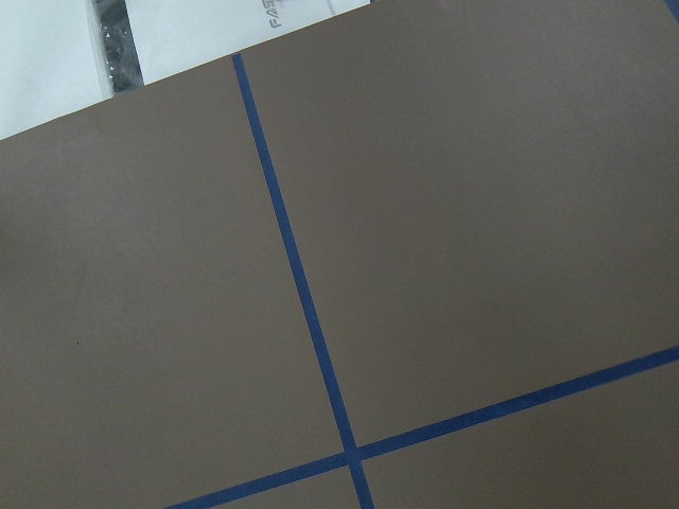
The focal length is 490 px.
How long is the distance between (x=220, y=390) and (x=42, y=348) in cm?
17.4

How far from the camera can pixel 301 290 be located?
1.397 feet

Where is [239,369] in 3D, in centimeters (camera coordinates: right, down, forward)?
(-8.5, 9.4, 41.5)

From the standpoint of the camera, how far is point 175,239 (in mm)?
455

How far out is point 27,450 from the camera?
42.3 centimetres

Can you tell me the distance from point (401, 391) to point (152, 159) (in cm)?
32.0

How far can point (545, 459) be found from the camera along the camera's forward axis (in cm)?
36.6

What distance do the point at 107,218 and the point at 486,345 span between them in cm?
36.2

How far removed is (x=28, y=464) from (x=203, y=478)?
158mm

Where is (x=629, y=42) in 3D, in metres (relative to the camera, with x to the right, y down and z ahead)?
(0.262, -0.194, 0.444)

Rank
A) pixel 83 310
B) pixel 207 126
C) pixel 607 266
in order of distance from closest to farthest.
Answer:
pixel 607 266 → pixel 83 310 → pixel 207 126

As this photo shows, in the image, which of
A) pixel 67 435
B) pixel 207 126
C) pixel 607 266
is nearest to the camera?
pixel 607 266

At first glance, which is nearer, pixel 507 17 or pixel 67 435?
pixel 67 435

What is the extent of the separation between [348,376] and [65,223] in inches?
12.23

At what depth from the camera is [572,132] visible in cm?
43.0

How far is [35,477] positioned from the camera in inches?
16.36

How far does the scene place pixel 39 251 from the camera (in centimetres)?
47.1

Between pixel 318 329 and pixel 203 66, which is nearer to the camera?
pixel 318 329

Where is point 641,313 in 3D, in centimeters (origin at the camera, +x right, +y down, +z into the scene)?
(23.4, 4.3, 38.3)

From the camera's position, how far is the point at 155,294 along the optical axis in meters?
0.443

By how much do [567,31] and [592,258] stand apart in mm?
218

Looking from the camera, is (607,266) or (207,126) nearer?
(607,266)

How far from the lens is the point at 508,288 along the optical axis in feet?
1.318
